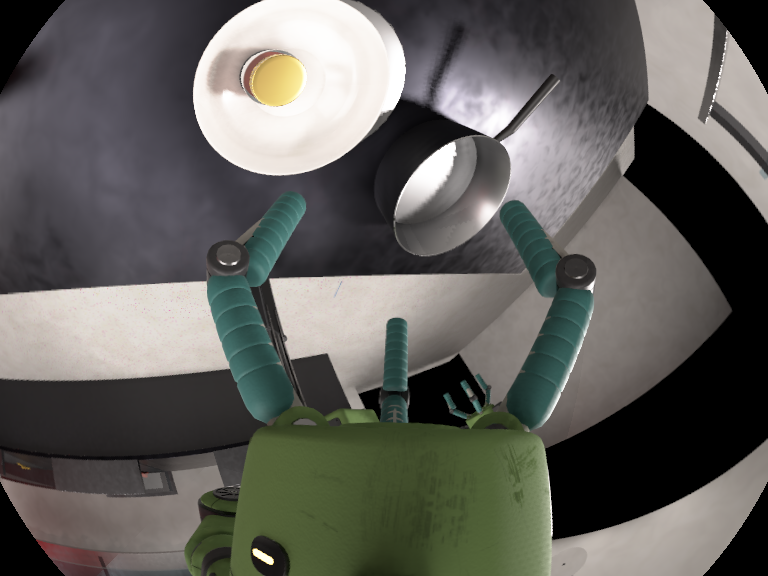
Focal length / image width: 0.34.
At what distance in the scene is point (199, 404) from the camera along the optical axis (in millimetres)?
2067

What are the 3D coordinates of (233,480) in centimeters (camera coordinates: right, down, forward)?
(-139.7, 178.7, 164.7)

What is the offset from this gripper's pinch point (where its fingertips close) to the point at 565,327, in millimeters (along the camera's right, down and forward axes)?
(40, 28, -72)

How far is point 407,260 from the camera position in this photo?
0.771 meters

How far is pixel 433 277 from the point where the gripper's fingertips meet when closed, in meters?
2.975

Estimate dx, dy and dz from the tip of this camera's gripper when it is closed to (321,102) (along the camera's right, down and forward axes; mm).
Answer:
(-98, -248, 169)

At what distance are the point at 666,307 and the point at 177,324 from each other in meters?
7.757

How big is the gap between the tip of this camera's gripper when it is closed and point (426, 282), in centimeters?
297.4

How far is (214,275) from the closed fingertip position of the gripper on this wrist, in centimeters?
8.8

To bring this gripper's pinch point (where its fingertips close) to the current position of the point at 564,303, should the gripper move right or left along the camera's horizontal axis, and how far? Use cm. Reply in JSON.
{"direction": "right", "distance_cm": 4.2}

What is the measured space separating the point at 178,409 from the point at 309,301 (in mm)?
1905

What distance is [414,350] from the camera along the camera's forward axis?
5116mm

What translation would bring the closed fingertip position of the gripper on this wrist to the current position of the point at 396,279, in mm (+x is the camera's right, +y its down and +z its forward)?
(122, -71, 2569)

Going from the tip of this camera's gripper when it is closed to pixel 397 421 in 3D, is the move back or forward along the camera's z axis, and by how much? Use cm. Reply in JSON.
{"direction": "back", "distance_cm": 1.9}

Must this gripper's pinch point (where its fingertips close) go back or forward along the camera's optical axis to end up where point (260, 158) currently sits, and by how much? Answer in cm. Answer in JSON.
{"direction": "forward", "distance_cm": 16.3}

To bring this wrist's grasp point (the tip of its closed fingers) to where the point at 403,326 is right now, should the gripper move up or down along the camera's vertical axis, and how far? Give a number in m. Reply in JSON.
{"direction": "down", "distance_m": 0.042}

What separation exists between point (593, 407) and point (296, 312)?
6.764m

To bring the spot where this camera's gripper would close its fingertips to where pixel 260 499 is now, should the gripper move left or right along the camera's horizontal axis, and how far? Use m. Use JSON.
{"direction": "left", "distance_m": 0.030}

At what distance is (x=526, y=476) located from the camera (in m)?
0.032

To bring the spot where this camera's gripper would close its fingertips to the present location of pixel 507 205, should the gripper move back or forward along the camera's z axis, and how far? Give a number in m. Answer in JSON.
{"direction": "back", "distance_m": 0.029}
